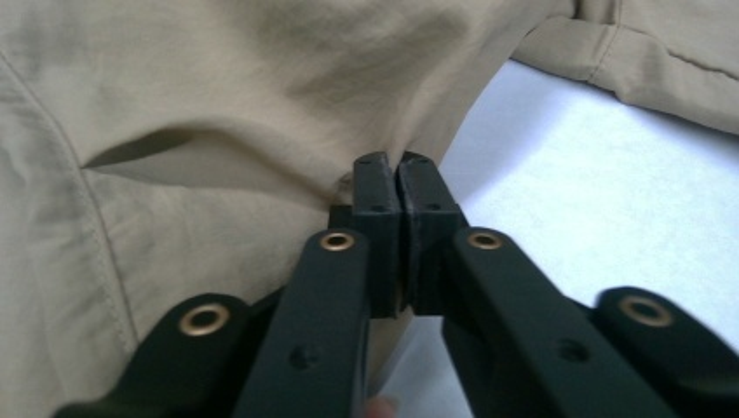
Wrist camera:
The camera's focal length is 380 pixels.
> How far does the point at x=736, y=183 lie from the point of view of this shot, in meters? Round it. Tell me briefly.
Close to 0.11m.
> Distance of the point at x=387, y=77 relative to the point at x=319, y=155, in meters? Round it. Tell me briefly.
Roughly 0.03m in a straight line.
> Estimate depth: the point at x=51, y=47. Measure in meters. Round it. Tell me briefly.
Around 0.13m.
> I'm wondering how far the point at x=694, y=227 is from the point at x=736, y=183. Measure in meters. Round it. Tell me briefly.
My estimate is 0.02m.
